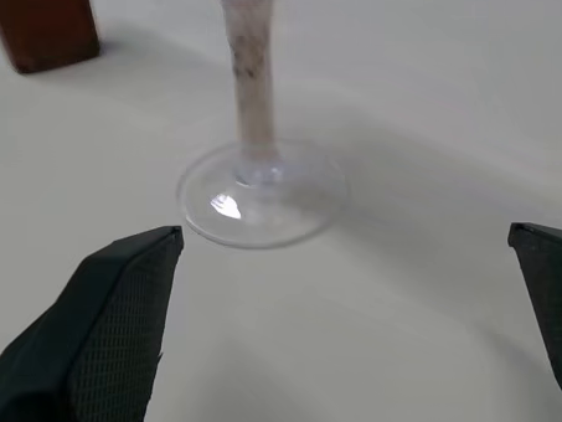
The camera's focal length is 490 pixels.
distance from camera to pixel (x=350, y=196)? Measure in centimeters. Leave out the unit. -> 19.3
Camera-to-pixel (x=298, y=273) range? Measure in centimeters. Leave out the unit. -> 16.6
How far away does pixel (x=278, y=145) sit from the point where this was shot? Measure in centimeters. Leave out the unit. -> 22.2
